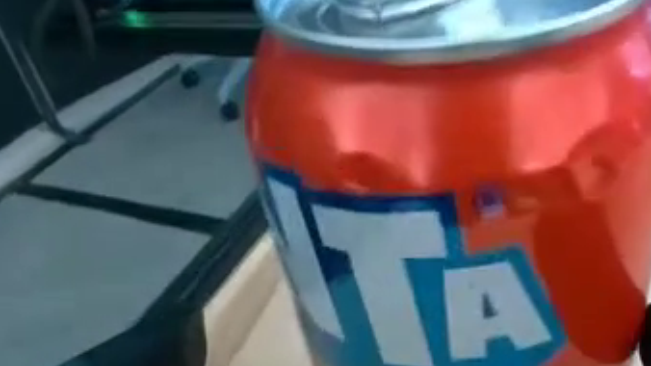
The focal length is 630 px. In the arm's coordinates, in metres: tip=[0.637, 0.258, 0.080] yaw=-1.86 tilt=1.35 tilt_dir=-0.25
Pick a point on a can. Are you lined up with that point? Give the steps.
Can: at (470, 216)
Going straight down, the gripper lands at: (439, 332)
Offset right in the image ~ 0.005 m
Offset up in the image ~ -0.013 m, after correcting for the viewing angle (in raw pixels, the point is above the landing spot)
Image right, in the arm's axes = (cos(yaw), sin(yaw)) = (cos(-1.86), sin(-1.86)) = (-0.285, -0.958)
Image up, in the arm's axes = (-sin(yaw), cos(yaw)) = (0.958, -0.285)
Move = offset right * image right + offset up * image up = 0.005 * (-0.285, -0.958) + (-0.013) * (0.958, -0.285) = (-0.014, -0.001) m
Goal = tip + move = (0.637, 0.258) + (-0.014, -0.001) = (0.623, 0.257) m
Distance to move = sqrt((-0.014)**2 + (-0.001)**2) = 0.014 m
Lined up (within 0.02 m)? 0.014 < 0.02, so yes
